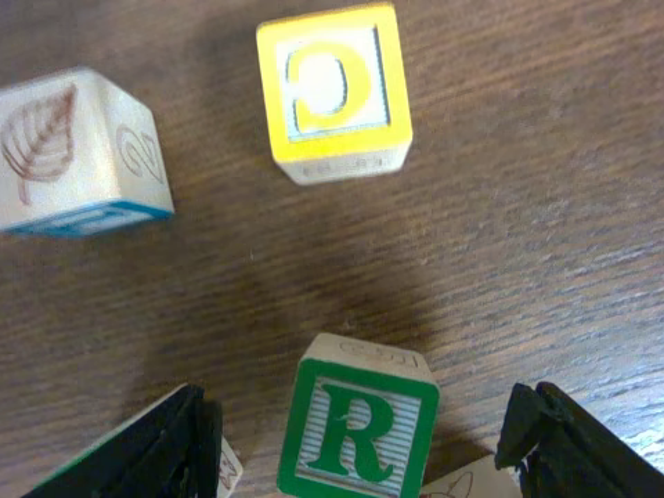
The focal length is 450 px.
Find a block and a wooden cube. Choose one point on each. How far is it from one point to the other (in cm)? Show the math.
Block: at (332, 67), depth ~ 10.0 cm
Wooden cube: at (483, 475), depth ~ 12.4 cm
Offset in the image plane ~ 11.2 cm
Depth offset = 12.4 - 10.0 = 2.4 cm
Distance = sqrt(offset in the image plane**2 + depth offset**2) = sqrt(11.2**2 + 2.4**2) = 11.5 cm
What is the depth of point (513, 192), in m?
0.128
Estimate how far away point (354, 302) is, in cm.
13.0
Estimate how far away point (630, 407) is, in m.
0.124
